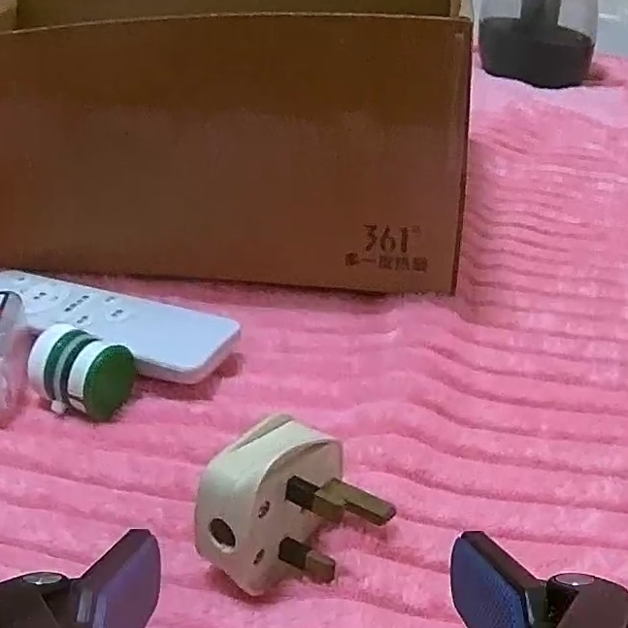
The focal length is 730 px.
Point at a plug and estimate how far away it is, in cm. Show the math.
Pixel: (272, 486)
Edges: (223, 570), (341, 449)
Span in the image = sqrt((341 - 223)**2 + (570 - 449)**2) = 169 px
Real span ~ 5.1 cm
Depth = focal length * real span / span in the image = 730 * 5.1 / 169 = 22.0 cm
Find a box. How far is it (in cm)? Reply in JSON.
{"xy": [246, 122], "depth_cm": 29.4}
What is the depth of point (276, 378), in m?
0.30
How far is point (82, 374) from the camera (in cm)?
26.6
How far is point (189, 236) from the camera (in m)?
0.34
